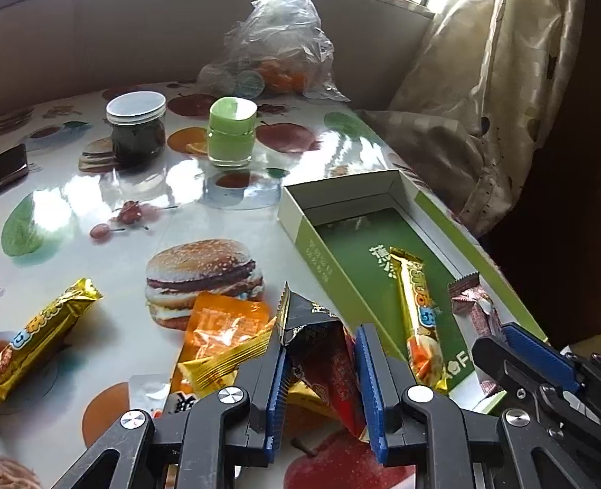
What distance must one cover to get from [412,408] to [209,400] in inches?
2.06

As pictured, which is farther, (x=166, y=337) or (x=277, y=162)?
(x=277, y=162)

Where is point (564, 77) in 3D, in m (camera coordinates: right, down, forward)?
(0.543, -0.356, 0.442)

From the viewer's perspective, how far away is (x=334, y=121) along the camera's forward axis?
18.66 inches

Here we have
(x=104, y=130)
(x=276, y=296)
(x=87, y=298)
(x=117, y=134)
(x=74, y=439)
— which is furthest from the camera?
(x=104, y=130)

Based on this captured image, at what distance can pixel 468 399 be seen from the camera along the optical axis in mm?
212

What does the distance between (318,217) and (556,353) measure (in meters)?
0.24

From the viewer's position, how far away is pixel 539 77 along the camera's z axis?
1.542ft

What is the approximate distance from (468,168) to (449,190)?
7.0cm

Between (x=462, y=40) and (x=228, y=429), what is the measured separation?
2.736ft

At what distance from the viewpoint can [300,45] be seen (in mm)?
419

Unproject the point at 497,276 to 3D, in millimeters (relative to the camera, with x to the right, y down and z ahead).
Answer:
(185, 30, 266)

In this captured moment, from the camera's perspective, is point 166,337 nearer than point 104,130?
Yes

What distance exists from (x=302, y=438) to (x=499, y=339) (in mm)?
133

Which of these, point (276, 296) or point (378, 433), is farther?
point (276, 296)

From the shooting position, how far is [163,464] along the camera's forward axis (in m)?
0.06

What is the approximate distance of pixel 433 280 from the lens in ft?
0.95

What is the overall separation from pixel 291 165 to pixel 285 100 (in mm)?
195

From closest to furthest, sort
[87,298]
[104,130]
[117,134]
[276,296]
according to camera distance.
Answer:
[87,298] → [276,296] → [117,134] → [104,130]

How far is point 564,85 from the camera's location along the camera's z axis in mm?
452

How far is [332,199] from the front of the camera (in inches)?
12.85

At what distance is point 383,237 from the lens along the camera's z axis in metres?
0.32

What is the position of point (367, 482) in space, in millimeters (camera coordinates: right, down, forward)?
(41, 153, 165)
